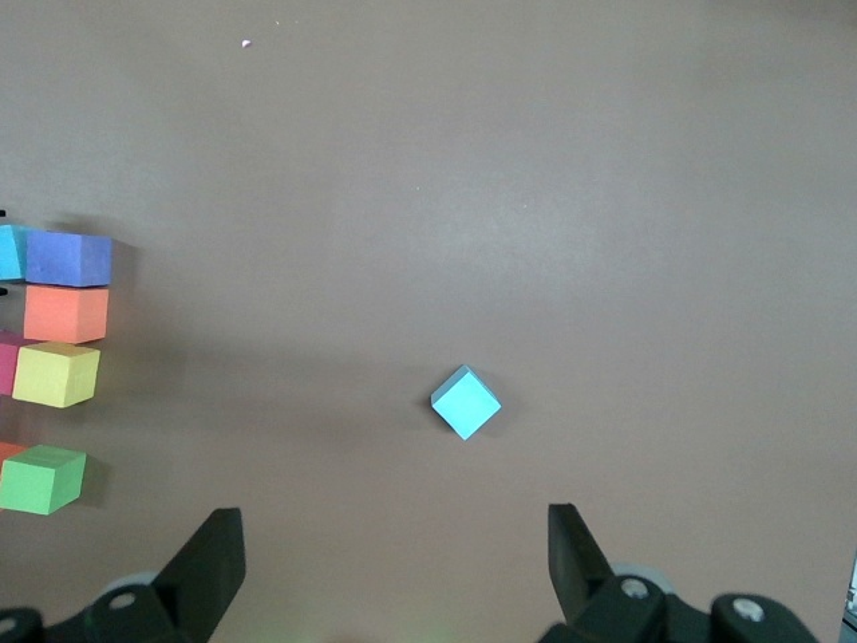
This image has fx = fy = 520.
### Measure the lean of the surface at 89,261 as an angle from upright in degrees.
1

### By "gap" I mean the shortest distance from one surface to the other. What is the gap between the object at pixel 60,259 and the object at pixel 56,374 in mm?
70

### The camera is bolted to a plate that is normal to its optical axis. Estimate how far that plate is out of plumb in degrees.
85

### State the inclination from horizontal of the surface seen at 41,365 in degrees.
0

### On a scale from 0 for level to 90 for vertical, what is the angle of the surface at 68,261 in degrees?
2

